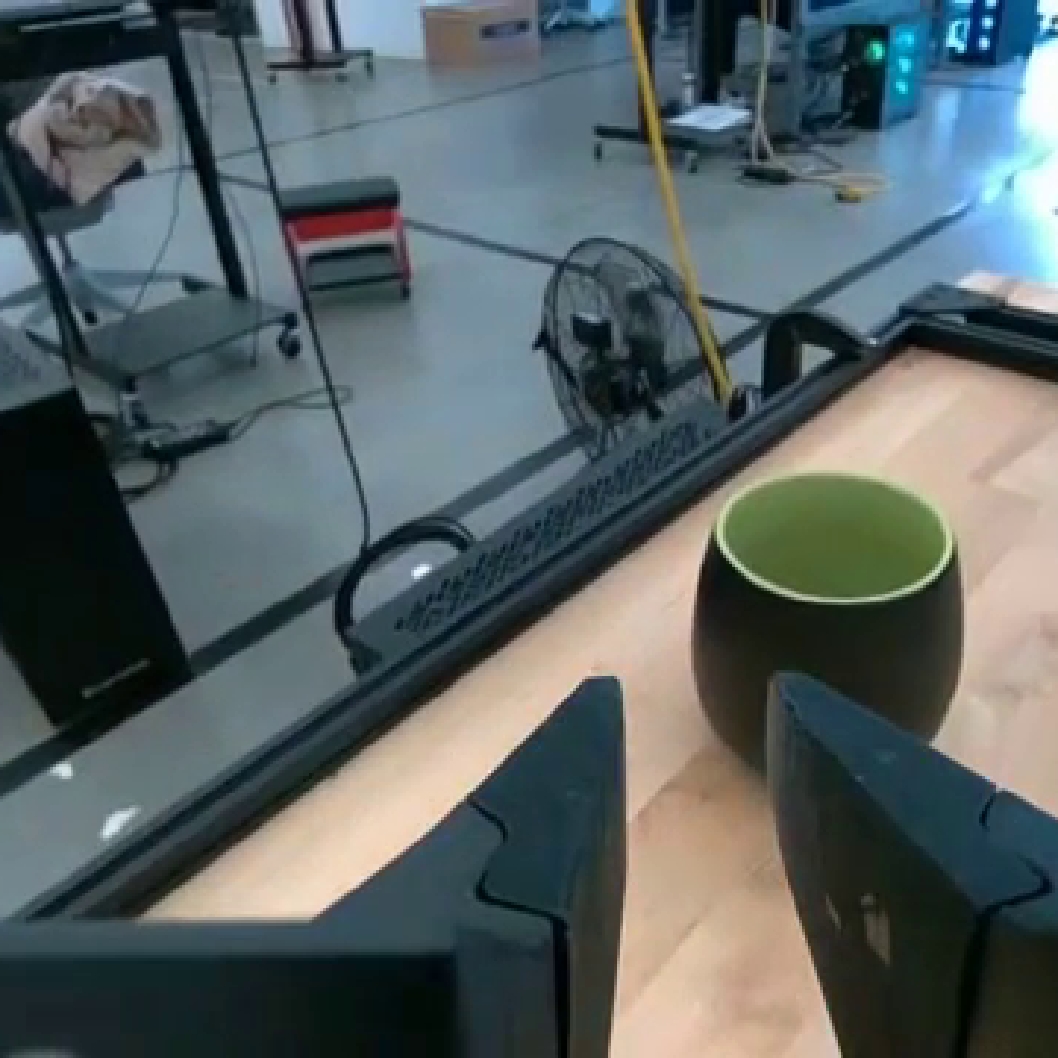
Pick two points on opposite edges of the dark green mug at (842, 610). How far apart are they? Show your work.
Actual size: about 9.5 cm
Endpoints: (694, 632), (959, 594)
Size in the image = sqrt((959 - 694)^2 + (632 - 594)^2) = 268 px
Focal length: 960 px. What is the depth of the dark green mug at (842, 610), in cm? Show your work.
Distance = focal length * actual size / size in the image = 960 * 9.5 / 268 = 34.0 cm
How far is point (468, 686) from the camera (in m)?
0.440
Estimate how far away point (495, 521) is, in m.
2.139
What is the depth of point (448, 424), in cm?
253.5
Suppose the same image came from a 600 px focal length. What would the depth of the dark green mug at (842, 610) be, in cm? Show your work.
Distance = focal length * actual size / size in the image = 600 * 9.5 / 268 = 21.3 cm
